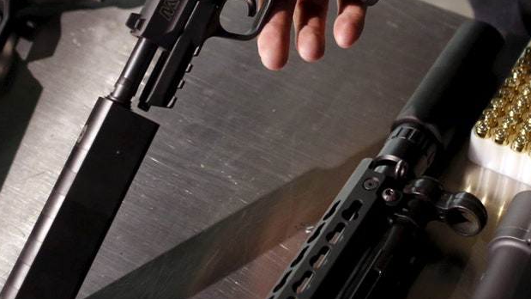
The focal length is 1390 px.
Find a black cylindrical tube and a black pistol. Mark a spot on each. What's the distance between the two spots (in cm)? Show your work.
Black cylindrical tube: pixel (443, 99), depth ≈ 83.0 cm
Black pistol: pixel (182, 33), depth ≈ 79.9 cm
Gap in the image plane ≈ 15.9 cm
Depth gap = 83.0 - 79.9 = 3.1 cm
Distance = √(gap in the image plane² + depth gap²) = √(15.9² + 3.1²) = 16.2 cm
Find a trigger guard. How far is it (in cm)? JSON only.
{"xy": [252, 10], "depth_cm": 85.4}
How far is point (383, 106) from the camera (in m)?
0.88
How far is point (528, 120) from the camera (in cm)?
82.1
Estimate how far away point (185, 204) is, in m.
0.82
